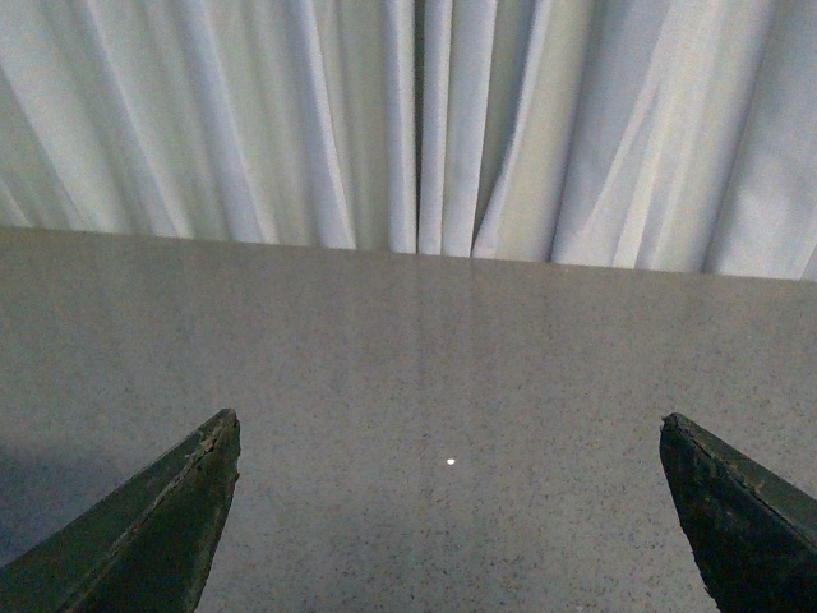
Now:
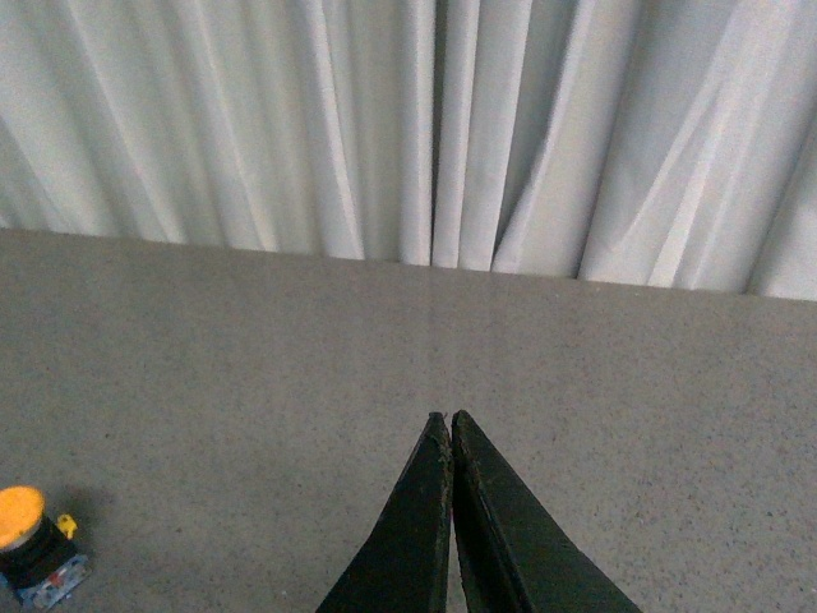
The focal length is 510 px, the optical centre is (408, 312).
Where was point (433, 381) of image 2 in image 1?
[414, 346]
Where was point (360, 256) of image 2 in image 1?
[353, 245]
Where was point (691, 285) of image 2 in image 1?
[651, 265]
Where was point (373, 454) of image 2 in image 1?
[358, 403]
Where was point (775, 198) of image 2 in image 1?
[721, 185]
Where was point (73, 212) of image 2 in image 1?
[90, 209]
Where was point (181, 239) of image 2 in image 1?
[189, 234]
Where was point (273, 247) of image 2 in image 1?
[273, 239]
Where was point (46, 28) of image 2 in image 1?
[71, 43]
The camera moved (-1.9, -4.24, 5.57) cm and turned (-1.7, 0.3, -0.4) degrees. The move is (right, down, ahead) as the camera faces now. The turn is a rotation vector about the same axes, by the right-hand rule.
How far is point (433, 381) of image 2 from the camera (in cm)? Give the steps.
In image 1: (414, 346)
Lens distortion: small
With the camera's turn undone = (414, 346) rotated by (1.7, -0.3, 0.4) degrees = (411, 331)
Parallax in y = 331 - 381 = -50 px
Pixels from centre = 331 - 312 = 19 px
Depth = (focal length * move down - pixels from centre * move ahead) / parallax = (510 * (-4.24) - 19 * 5.57) / (-50) = (-2162.4 - 105.83) / (-50) = -2268.23 / (-50) = 45.4 cm
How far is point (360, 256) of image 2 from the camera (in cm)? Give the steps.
In image 1: (353, 245)
Lens distortion: small
With the camera's turn undone = (353, 245) rotated by (1.7, -0.3, 0.4) degrees = (351, 229)
Parallax in y = 229 - 256 = -27 px
Pixels from centre = 229 - 312 = -83 px
Depth = (focal length * move down - pixels from centre * move ahead) / parallax = (510 * (-4.24) - (-83) * 5.57) / (-27) = (-2162.4 - (-462.31)) / (-27) = -1700.09 / (-27) = 63.0 cm
